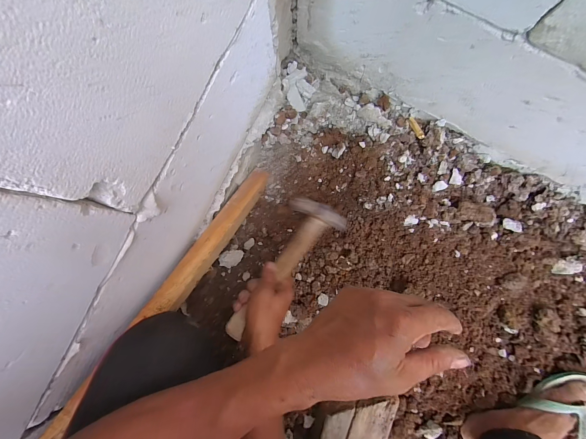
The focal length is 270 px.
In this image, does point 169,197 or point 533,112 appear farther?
point 533,112

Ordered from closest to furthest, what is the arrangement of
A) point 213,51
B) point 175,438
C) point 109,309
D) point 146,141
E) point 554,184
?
point 175,438, point 146,141, point 213,51, point 109,309, point 554,184

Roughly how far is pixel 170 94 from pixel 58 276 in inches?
7.61

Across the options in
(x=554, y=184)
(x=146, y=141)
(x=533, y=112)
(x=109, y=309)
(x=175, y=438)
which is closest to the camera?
(x=175, y=438)

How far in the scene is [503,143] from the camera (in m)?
0.475

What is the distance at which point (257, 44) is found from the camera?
38.4 cm

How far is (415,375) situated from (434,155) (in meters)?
0.423

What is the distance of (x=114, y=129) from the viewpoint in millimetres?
216

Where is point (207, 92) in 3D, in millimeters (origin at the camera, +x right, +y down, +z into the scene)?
(-102, -152, 319)

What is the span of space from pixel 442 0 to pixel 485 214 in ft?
1.189

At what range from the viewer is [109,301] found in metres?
0.325

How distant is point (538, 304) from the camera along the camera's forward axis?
53.2cm

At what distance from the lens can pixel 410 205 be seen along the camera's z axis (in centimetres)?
51.7

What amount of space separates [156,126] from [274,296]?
0.278 m

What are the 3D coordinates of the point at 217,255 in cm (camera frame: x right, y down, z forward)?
(-14.2, 6.7, 49.9)

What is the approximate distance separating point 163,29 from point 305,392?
0.314 metres

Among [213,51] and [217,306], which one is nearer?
[213,51]

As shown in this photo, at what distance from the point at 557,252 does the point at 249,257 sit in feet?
2.027

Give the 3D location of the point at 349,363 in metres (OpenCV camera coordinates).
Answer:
(0.045, 0.113, 0.209)

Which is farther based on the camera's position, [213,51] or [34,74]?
[213,51]

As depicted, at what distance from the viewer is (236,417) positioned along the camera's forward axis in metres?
0.211

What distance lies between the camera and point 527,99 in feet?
1.238

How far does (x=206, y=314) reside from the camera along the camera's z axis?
1.686ft
